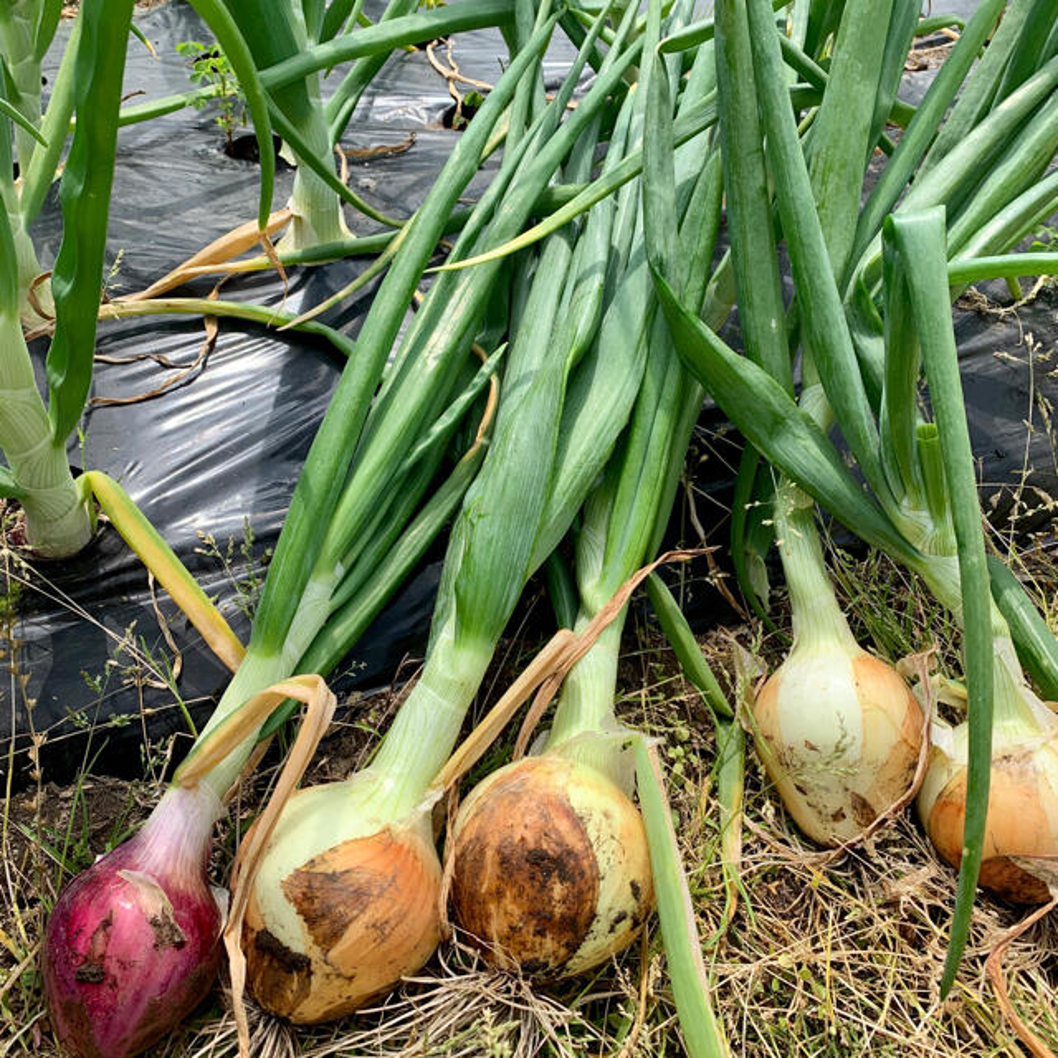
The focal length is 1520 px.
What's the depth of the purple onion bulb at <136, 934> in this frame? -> 59.0 centimeters
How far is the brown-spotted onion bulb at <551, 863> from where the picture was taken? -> 60.1 centimeters
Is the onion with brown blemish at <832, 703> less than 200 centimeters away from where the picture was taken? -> yes
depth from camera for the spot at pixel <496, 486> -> 64.9 centimeters
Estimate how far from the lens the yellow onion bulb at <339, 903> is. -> 59.4 centimeters
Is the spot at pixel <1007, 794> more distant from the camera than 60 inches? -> no
